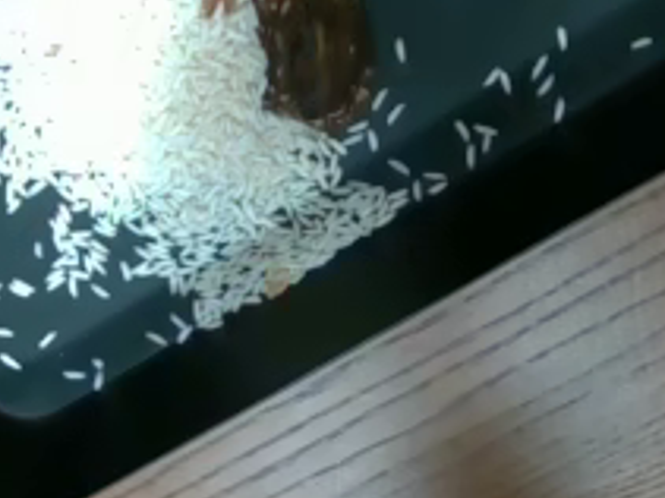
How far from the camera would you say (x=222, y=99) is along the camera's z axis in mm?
273

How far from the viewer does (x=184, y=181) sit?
0.283 metres

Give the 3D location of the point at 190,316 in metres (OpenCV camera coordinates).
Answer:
(-0.042, 0.020, 0.301)

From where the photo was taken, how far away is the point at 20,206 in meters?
0.284

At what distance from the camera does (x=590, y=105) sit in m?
0.282

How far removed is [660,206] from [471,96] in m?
0.067

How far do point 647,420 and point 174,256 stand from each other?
15.8 centimetres

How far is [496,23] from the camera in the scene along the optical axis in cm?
27.1

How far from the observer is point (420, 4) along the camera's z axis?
268mm

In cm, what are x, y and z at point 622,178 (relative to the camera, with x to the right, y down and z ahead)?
(7.2, -1.8, 25.8)

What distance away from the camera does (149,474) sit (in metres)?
0.326

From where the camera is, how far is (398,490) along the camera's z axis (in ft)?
1.095

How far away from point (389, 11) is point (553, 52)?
0.151 ft

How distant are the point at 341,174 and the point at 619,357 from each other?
0.107m

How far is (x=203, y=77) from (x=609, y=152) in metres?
0.109

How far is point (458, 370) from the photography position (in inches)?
12.49

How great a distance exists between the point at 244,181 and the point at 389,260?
0.151 feet

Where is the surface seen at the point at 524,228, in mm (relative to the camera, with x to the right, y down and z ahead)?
(49, -5, 264)
